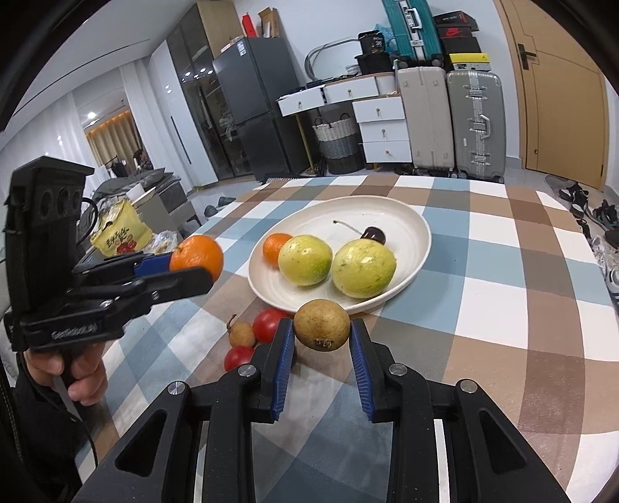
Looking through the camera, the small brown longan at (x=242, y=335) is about 18.7 centimetres away.
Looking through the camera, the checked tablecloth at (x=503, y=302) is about 16.0 centimetres away.
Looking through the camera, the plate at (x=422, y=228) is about 23.1 centimetres away.
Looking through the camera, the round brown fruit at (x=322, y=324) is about 11.2 centimetres away.
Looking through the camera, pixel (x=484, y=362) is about 13.2 centimetres away.
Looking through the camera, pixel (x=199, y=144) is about 248.2 centimetres away.
